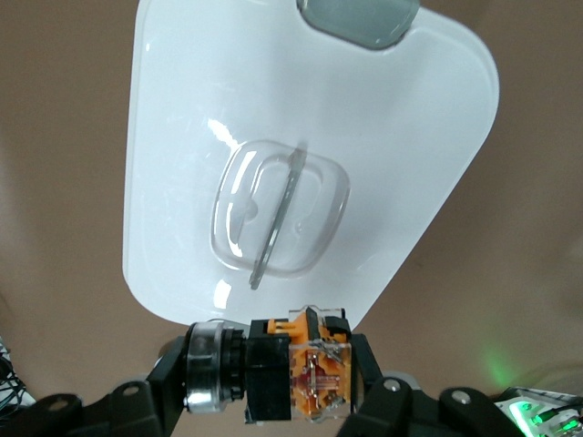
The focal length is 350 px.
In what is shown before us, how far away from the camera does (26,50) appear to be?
355 mm

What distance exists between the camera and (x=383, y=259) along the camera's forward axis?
1.017 feet

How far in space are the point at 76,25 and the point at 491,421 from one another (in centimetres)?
43.8

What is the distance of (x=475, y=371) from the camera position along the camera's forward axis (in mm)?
669

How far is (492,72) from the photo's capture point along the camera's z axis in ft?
0.708

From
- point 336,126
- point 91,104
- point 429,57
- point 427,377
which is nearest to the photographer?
point 429,57

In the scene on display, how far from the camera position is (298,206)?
27.7 centimetres

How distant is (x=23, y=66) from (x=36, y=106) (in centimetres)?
4.1

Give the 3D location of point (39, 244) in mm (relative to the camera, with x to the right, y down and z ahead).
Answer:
(-374, 36, 514)

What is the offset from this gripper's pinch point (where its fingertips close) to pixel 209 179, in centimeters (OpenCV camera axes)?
(-5.2, -9.0, 10.1)

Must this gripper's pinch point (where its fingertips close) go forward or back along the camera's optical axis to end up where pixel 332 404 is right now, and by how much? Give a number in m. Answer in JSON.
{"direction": "back", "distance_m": 0.031}

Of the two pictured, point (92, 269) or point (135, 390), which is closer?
point (135, 390)

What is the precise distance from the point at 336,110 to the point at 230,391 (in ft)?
0.581

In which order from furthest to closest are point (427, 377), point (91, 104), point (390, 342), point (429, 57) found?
point (427, 377) > point (390, 342) > point (91, 104) > point (429, 57)

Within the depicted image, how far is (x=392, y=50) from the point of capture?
20.6 cm

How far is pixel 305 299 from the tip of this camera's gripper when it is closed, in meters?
0.177

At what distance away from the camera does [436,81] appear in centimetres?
21.8

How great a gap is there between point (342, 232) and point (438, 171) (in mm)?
88

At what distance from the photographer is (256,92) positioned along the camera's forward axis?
0.226m

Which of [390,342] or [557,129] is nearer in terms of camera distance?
[557,129]

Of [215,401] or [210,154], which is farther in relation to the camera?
[210,154]

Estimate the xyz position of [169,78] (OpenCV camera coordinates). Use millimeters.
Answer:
(-78, -89, 221)

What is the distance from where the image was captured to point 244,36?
20.6 cm

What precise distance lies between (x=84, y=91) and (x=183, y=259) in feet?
0.741

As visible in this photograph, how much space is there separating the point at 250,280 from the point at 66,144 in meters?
0.299

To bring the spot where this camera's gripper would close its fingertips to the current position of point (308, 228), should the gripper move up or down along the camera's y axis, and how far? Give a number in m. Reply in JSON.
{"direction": "up", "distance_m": 0.052}

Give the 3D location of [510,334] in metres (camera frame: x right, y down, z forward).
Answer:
(0.372, 0.197, 0.598)
